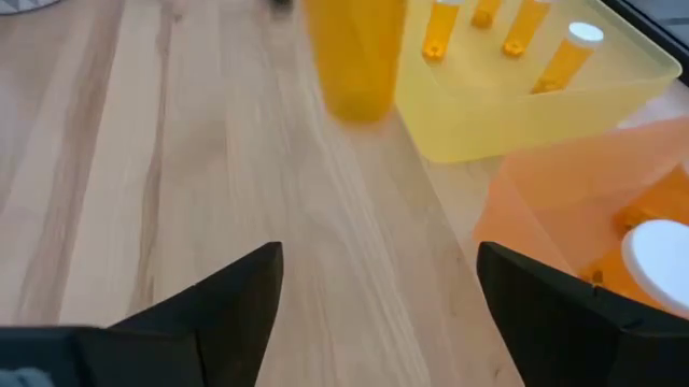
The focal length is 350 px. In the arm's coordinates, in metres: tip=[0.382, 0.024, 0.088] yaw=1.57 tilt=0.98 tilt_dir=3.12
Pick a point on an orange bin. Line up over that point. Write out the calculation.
Orange bin: pixel (565, 184)
Going straight down, the gripper lands at: (358, 336)
Gap right in the image ≈ 0.138 m
Gap up in the image ≈ 0.092 m
Image right, in the arm's axes = (cos(yaw), sin(yaw)) = (cos(1.57), sin(1.57)) = (0.001, 1.000)
Image up, in the arm's axes = (-sin(yaw), cos(yaw)) = (-1.000, 0.001)
Move = gap right * image right + gap up * image up = 0.138 * (0.001, 1.000) + 0.092 * (-1.000, 0.001) = (-0.092, 0.138) m
New position = tip + move = (0.382, 0.024) + (-0.092, 0.138) = (0.290, 0.162) m
Length of the move = sqrt((-0.092)^2 + 0.138^2) = 0.166 m
Lined up already (within 0.02 m)? 0.166 >= 0.02, so no
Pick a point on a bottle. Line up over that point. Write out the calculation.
Bottle: pixel (585, 38)
Going straight down, the gripper lands at: (358, 336)
Gap right in the image ≈ 0.174 m
Gap up in the image ≈ 0.204 m
Image right, in the arm's axes = (cos(yaw), sin(yaw)) = (cos(1.57), sin(1.57)) = (0.001, 1.000)
Image up, in the arm's axes = (-sin(yaw), cos(yaw)) = (-1.000, 0.001)
Move = gap right * image right + gap up * image up = 0.174 * (0.001, 1.000) + 0.204 * (-1.000, 0.001) = (-0.204, 0.174) m
New position = tip + move = (0.382, 0.024) + (-0.204, 0.174) = (0.178, 0.198) m
Length of the move = sqrt((-0.204)^2 + 0.174^2) = 0.268 m
Lined up already (within 0.02 m)? 0.268 >= 0.02, so no
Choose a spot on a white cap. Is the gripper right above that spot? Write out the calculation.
White cap: pixel (657, 242)
Going straight down, the gripper lands at: (358, 336)
Gap right in the image ≈ 0.134 m
Gap up in the image ≈ 0.027 m
Image right, in the arm's axes = (cos(yaw), sin(yaw)) = (cos(1.57), sin(1.57)) = (0.001, 1.000)
Image up, in the arm's axes = (-sin(yaw), cos(yaw)) = (-1.000, 0.001)
Move = gap right * image right + gap up * image up = 0.134 * (0.001, 1.000) + 0.027 * (-1.000, 0.001) = (-0.027, 0.134) m
New position = tip + move = (0.382, 0.024) + (-0.027, 0.134) = (0.355, 0.158) m
Length of the move = sqrt((-0.027)^2 + 0.134^2) = 0.137 m
Lined up (within 0.02 m)? 0.137 >= 0.02, so no
